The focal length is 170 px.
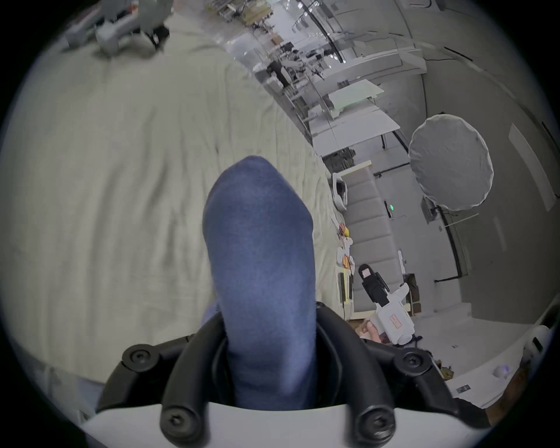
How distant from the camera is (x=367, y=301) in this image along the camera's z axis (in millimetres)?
914

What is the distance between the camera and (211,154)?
301mm

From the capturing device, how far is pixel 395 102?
4.347 meters

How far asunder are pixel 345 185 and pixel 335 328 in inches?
50.21

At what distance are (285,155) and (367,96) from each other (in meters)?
3.789

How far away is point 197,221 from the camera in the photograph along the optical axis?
24.7cm

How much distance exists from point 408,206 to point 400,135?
3373mm

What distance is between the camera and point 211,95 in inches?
13.19

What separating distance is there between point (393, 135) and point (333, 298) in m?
9.276

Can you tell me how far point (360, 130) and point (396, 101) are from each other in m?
4.805

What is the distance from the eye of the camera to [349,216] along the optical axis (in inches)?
47.09

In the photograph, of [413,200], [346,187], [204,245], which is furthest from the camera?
[413,200]

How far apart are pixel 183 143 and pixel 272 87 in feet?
10.881

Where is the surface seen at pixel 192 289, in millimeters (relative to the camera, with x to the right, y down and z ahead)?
(-126, 92, 206)

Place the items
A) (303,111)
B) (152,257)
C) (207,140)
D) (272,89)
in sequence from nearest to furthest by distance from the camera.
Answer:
(152,257)
(207,140)
(272,89)
(303,111)

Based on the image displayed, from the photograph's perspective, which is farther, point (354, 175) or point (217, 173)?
point (354, 175)

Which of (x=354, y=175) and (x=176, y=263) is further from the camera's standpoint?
(x=354, y=175)

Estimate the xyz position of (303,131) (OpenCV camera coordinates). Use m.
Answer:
(0.520, -2.050, 3.260)

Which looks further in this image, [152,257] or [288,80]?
[288,80]

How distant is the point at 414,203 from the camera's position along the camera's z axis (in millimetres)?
5561

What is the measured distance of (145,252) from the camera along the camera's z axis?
0.164m

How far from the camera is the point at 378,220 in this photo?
3.441 ft

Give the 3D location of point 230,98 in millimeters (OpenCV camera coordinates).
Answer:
(-155, -400, 408)
